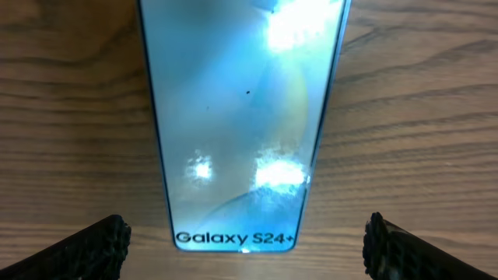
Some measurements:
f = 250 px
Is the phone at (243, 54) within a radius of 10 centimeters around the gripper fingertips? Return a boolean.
true
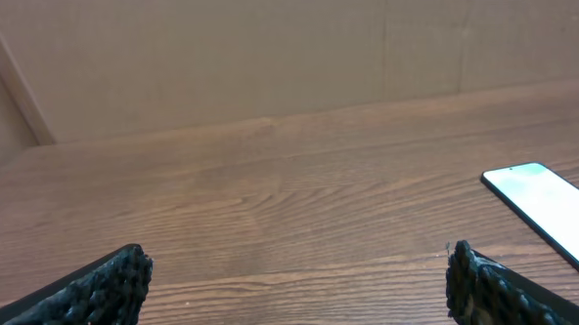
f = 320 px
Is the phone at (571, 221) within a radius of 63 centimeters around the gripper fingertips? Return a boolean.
true
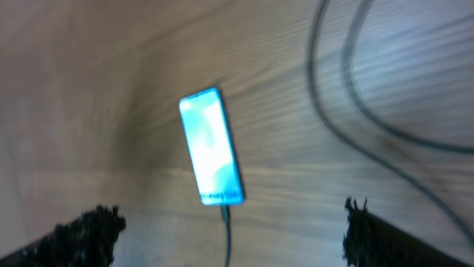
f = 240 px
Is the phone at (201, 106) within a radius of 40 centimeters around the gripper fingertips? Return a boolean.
true
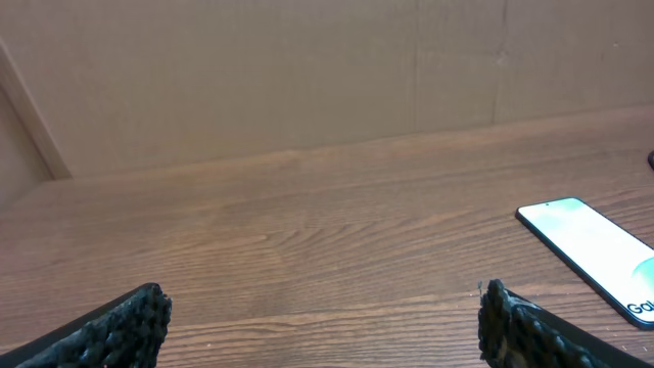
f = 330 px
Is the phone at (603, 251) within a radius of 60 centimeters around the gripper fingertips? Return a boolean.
true
